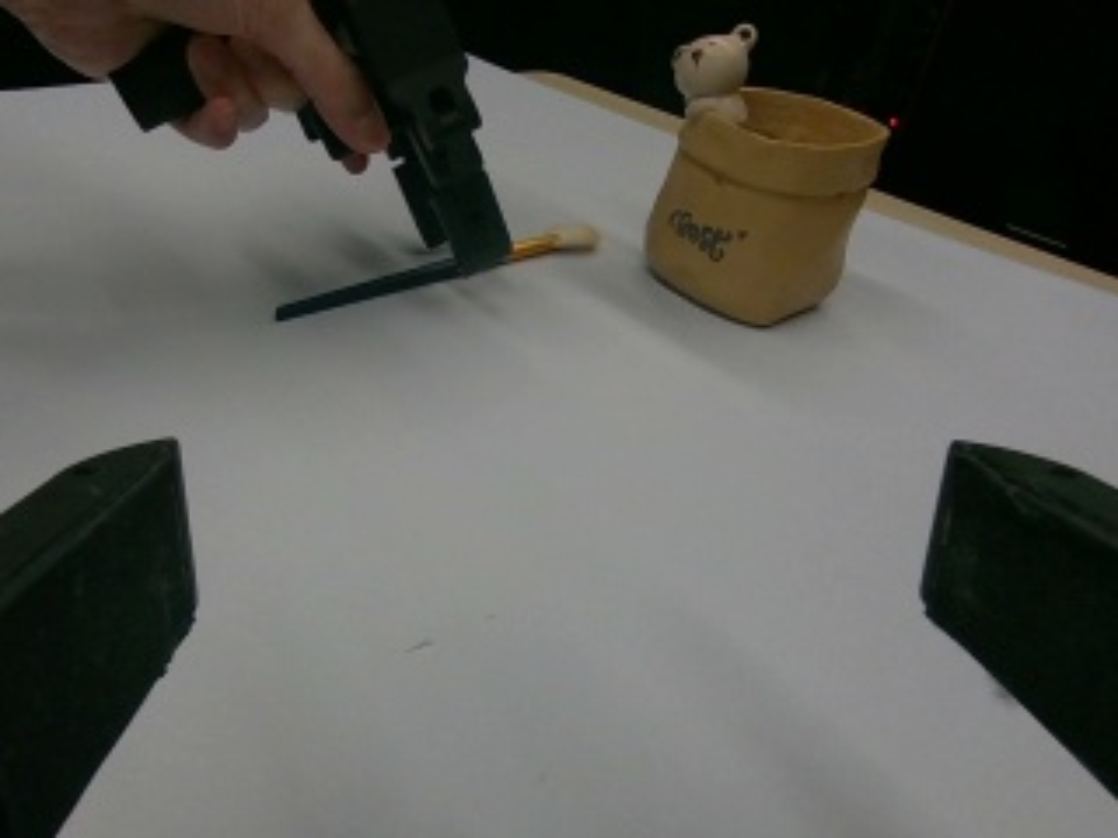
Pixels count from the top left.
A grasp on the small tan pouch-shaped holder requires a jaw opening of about 8 cm.
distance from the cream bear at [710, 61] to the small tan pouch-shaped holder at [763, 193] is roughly 5 cm
